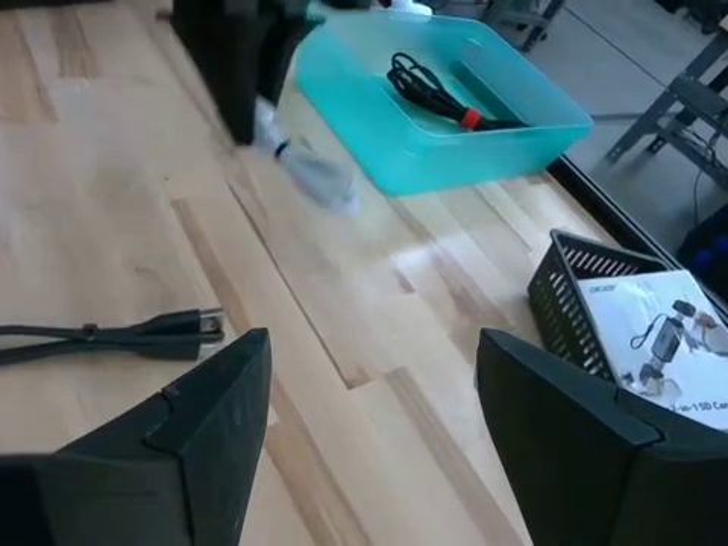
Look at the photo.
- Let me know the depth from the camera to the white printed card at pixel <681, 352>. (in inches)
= 12.6
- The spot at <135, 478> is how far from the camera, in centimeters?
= 4.7
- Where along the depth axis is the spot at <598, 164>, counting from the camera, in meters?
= 2.806
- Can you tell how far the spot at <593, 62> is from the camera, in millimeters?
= 3829
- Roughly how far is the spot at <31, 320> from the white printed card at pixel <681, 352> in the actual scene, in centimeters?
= 37.0
